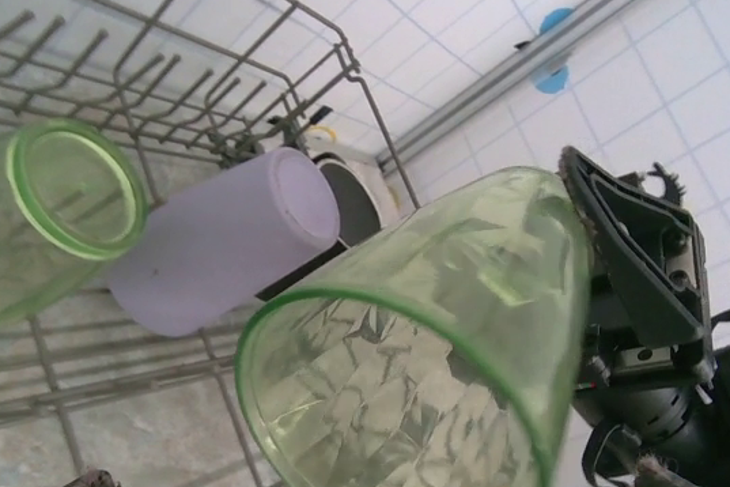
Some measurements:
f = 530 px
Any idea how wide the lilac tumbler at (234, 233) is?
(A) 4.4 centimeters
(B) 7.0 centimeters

B

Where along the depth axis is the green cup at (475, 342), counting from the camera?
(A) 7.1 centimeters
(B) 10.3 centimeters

B

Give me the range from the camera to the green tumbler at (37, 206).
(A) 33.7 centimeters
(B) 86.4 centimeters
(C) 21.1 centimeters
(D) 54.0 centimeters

C

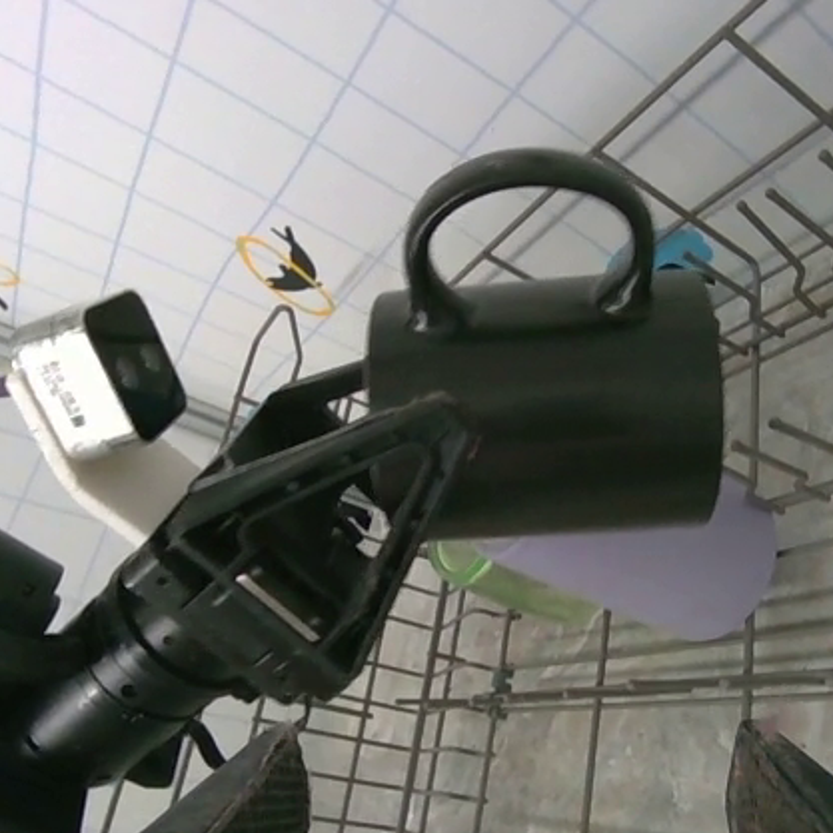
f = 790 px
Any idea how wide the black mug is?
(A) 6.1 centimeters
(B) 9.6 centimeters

B

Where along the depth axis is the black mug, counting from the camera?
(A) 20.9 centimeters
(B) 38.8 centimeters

A

